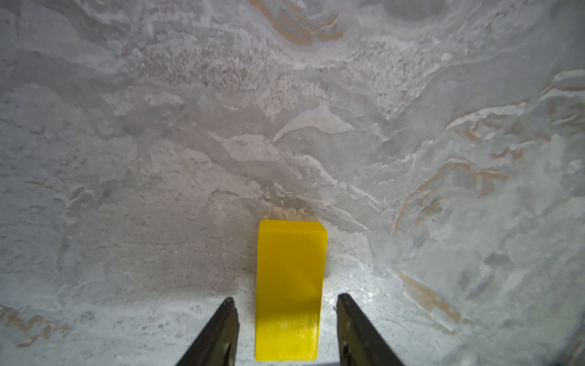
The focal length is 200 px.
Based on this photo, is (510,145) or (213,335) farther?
(510,145)

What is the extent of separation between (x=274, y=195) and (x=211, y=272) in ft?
0.155

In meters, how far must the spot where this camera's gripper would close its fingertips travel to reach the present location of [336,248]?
0.034

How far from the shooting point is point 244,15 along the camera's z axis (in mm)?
86

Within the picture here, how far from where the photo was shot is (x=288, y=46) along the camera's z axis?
0.291 ft

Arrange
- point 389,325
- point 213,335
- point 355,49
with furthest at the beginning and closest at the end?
point 389,325 > point 355,49 > point 213,335

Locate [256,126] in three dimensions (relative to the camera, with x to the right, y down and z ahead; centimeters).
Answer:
(-1.4, -2.6, 9.3)

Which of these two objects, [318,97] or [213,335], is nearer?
[213,335]

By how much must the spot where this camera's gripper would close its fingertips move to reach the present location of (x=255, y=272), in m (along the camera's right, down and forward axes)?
(-0.016, -0.010, 0.008)

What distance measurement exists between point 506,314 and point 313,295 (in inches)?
4.78

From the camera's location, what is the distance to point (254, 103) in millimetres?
91

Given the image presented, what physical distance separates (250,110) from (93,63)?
6.5cm

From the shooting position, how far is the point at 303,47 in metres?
0.089

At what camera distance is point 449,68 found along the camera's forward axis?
0.095 metres

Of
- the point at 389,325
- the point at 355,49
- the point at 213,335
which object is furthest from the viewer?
the point at 389,325

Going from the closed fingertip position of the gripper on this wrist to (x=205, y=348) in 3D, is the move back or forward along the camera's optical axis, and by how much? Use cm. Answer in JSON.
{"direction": "back", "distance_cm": 3.1}

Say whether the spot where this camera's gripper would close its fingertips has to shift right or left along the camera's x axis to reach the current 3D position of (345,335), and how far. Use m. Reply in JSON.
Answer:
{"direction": "right", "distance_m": 0.023}

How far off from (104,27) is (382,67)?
0.118 meters

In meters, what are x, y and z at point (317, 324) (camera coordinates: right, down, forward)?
(0.013, 0.059, 0.093)

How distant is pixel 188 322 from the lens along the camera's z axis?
104mm

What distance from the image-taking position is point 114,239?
0.313 feet

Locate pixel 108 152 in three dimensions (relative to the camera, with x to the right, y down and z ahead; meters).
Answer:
(-0.078, -0.014, 0.090)

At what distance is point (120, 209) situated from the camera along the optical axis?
3.68 inches

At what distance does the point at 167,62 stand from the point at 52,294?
11.5cm

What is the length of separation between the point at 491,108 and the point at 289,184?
0.345ft

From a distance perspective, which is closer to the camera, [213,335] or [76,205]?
[213,335]

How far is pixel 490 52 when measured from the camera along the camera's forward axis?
96 mm
